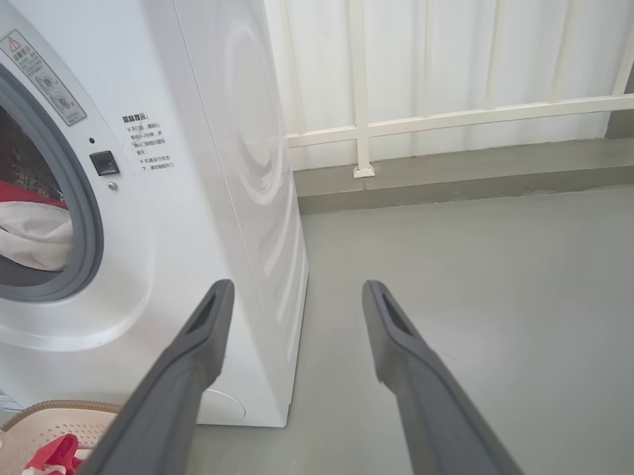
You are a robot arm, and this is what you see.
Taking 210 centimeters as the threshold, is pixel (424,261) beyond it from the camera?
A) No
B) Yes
A)
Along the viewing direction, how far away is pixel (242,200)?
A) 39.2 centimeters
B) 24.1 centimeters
A)
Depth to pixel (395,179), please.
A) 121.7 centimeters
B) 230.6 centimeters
A)
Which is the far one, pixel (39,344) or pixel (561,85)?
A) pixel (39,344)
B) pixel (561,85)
B)
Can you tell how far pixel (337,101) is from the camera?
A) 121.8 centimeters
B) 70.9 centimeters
A)
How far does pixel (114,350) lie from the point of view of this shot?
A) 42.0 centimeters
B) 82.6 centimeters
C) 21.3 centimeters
A)
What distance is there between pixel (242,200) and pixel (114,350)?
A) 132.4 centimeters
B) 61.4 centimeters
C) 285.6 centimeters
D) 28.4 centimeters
D)
